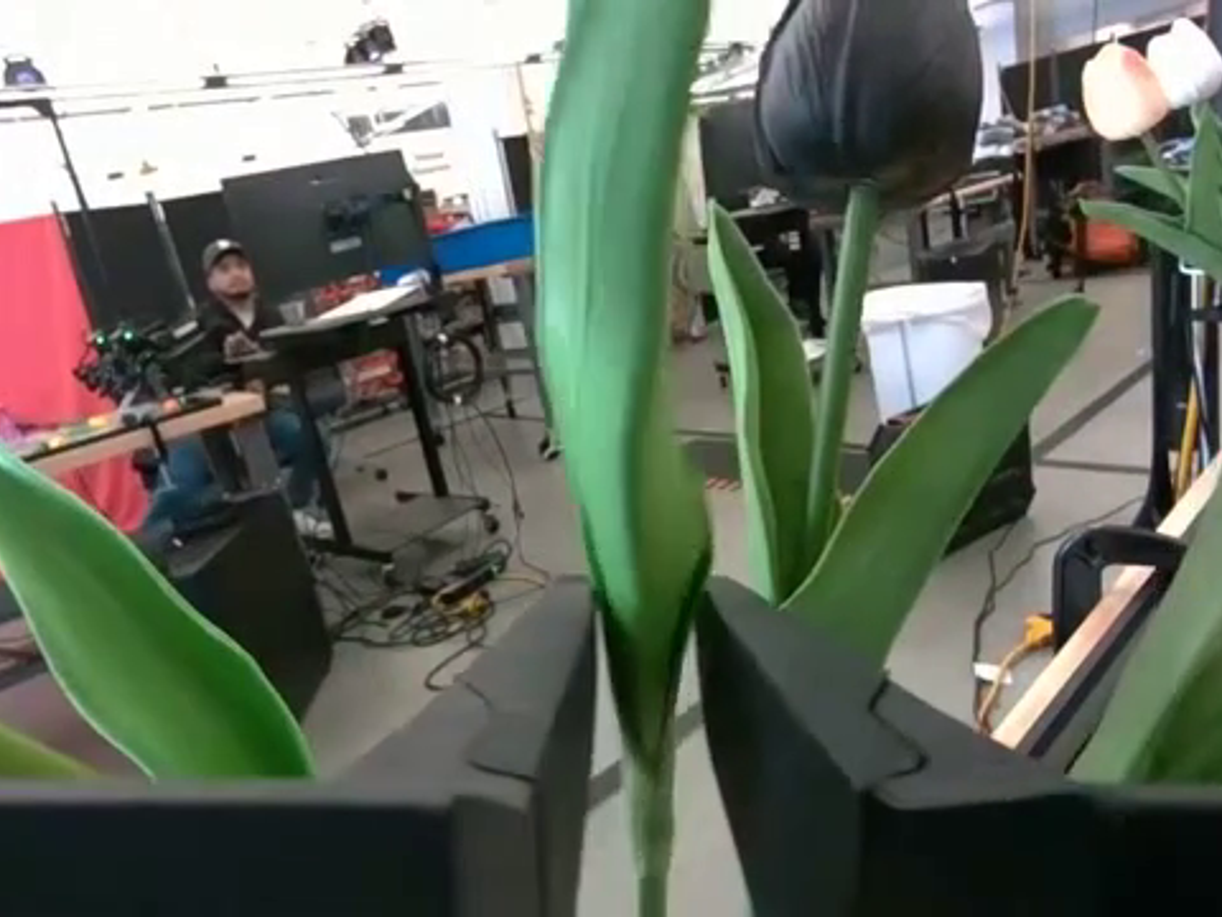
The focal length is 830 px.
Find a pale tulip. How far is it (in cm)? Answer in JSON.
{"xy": [1121, 90], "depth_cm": 41.8}
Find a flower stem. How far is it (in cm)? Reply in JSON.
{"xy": [861, 215], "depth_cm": 13.3}
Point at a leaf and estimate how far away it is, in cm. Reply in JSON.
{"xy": [166, 686], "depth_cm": 9.2}
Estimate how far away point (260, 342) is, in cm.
294.2
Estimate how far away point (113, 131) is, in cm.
441.4
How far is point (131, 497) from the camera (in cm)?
248.8
